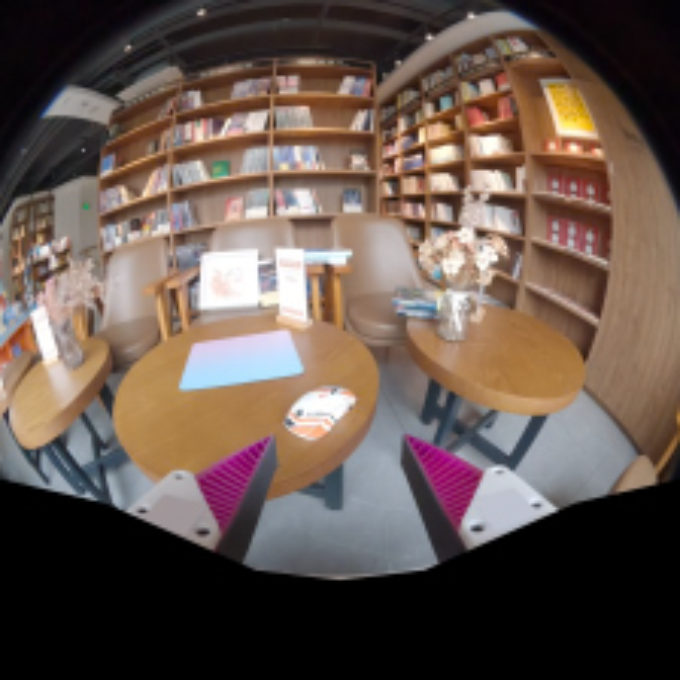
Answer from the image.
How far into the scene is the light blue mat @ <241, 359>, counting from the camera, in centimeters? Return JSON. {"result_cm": 55.5}
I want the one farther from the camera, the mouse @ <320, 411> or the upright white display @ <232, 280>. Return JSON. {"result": "upright white display"}
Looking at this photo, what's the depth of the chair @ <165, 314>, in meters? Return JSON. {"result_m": 0.937}
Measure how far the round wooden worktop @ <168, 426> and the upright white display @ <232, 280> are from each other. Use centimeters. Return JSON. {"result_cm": 92.5}
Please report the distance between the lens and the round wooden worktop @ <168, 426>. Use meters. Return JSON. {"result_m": 0.358}
